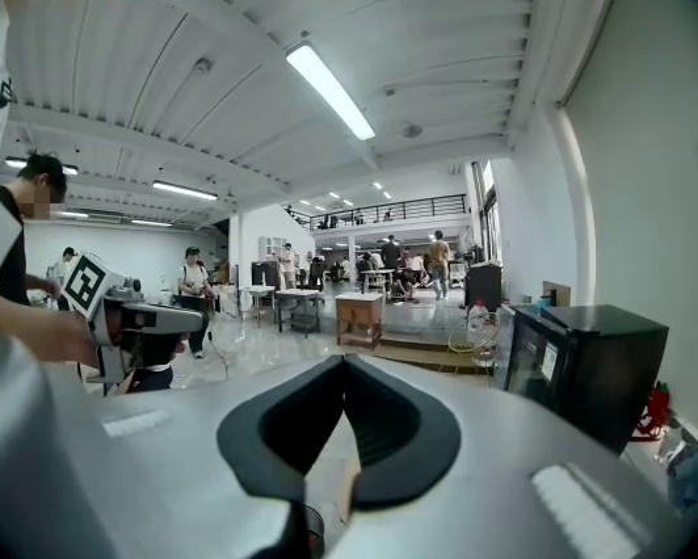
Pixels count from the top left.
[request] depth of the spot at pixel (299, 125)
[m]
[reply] about 1.88 meters
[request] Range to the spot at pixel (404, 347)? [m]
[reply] about 2.60 meters
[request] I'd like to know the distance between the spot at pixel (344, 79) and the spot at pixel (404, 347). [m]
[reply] about 3.10 meters
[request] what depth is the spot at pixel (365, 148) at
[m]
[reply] about 2.33 meters
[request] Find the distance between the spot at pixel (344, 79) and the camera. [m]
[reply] about 1.26 meters
